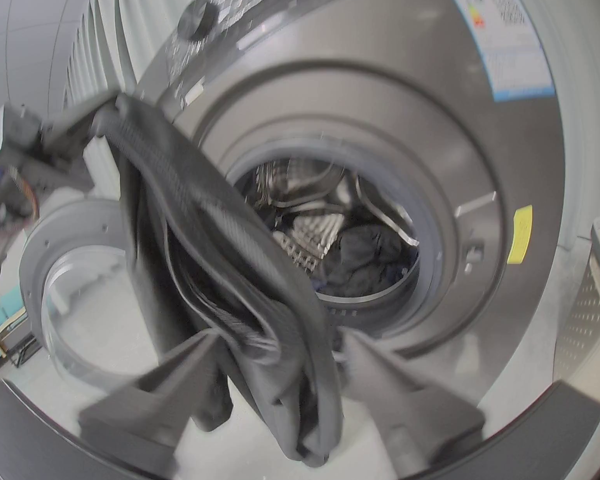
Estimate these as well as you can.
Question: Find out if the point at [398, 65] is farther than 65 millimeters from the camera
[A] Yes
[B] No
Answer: [A] Yes

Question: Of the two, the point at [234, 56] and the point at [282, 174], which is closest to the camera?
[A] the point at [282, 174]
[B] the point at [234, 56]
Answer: [B] the point at [234, 56]

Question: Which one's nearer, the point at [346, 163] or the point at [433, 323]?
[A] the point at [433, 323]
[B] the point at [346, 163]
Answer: [B] the point at [346, 163]

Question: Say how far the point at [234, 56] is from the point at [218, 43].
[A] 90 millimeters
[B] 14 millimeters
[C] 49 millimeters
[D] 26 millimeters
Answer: [D] 26 millimeters

